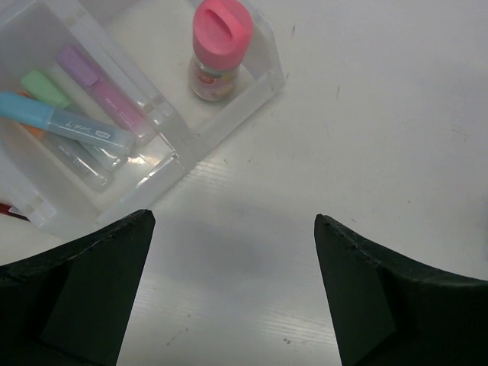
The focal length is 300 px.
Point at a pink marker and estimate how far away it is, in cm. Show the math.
Location: (81, 69)
Endpoints: (63, 49), (151, 139)
Size in the image = √((151 - 63)² + (139 - 49)²) = 126 px
True size ≈ 11.7 cm
Depth = focal length · true size / size in the image = 300 · 11.7 / 126 = 27.9 cm
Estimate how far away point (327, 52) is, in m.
0.349
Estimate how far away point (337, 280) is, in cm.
11.3
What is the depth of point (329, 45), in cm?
34.9
